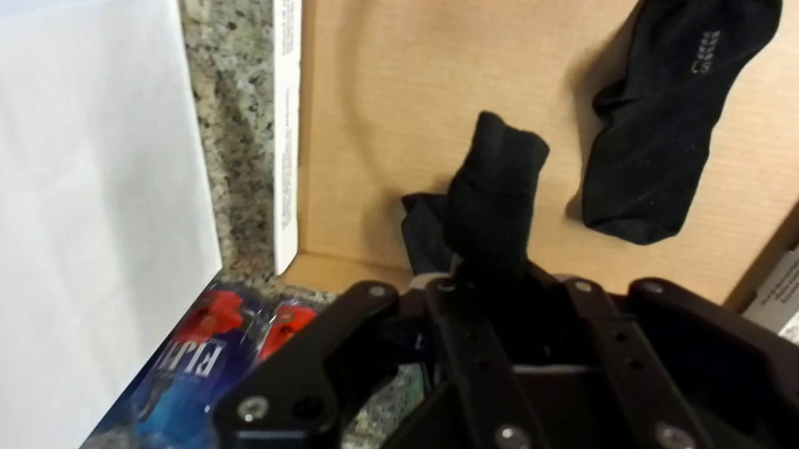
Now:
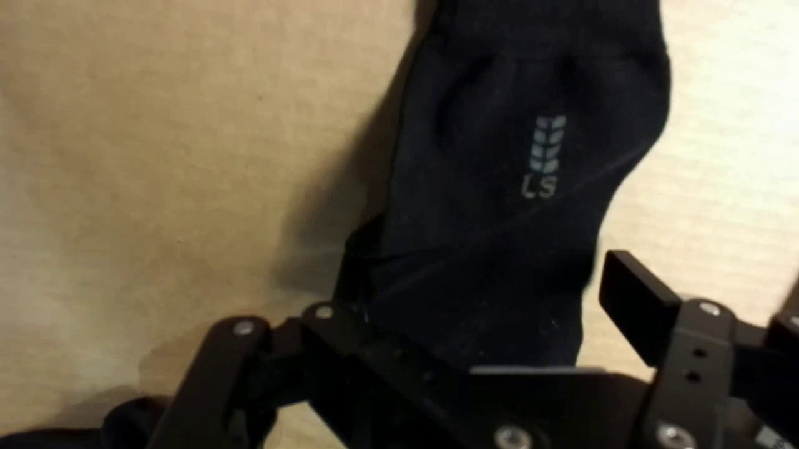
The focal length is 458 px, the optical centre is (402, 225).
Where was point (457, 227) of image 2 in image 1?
[653, 89]
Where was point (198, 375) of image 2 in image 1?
on the gripper
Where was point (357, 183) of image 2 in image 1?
[602, 66]
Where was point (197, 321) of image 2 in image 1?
hidden
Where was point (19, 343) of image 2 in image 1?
[423, 147]
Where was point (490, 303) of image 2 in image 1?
[662, 132]
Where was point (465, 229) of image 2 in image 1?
[657, 90]
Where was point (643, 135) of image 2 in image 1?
[763, 39]
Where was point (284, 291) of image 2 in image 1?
[552, 124]
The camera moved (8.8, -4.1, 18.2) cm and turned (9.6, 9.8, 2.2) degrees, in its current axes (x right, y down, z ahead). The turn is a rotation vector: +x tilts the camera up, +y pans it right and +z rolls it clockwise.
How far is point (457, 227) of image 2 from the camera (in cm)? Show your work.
Match in image 1: (653, 89)
Lens distortion: small
Corrected for the turn = (653, 89) rotated by (-9.6, -9.8, -2.2) degrees = (549, 169)
Parallax in x = 549 - 457 = 92 px
Pixels from centre = 549 - 402 = 147 px
Depth = (focal length · move right - pixels from centre · move ahead) / parallax = (458 · 8.8 - 147 · 18.2) / 92 = (4030.4 - 2675.4) / 92 = 1355 / 92 = 14.7 cm
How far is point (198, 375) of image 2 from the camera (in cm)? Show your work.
Match in image 1: it moves with the camera, so can't triangulate
Estimated depth ≈ 9.2 cm
